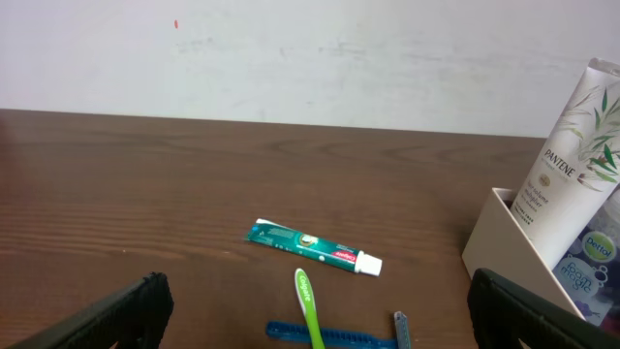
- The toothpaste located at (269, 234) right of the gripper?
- No.
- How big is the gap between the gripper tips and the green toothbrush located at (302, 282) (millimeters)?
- 193 millimeters.
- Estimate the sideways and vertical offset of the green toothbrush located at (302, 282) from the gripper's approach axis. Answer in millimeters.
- Left 8 millimeters, down 135 millimeters.
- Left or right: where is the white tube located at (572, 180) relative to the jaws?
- Right.
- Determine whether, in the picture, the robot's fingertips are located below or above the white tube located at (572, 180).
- Below.
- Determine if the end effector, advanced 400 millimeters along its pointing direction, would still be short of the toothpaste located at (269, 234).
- No.
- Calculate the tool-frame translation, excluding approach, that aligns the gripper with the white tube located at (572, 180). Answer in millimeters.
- Right 186 millimeters, down 29 millimeters.
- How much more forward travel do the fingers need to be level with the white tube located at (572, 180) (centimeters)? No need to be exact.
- 13 centimeters.
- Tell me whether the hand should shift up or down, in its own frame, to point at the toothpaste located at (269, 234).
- Down.
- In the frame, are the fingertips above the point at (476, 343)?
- Yes.
